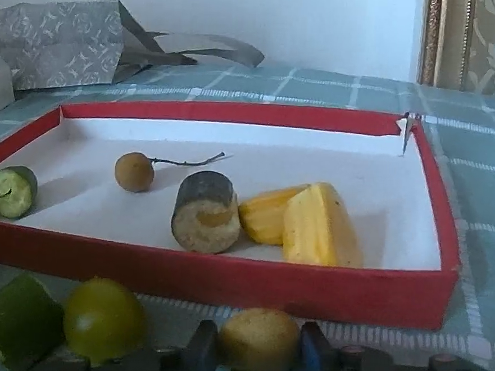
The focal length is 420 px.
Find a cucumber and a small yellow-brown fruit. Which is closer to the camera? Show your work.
Cucumber: at (13, 185), depth ≈ 23.5 cm
Small yellow-brown fruit: at (135, 172), depth ≈ 26.4 cm
Compare the depths: 23.5 < 26.4
Closer: cucumber
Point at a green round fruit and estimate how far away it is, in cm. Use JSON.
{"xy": [104, 322], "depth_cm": 14.8}
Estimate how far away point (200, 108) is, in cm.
33.8
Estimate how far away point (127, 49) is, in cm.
52.0
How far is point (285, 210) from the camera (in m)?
0.208
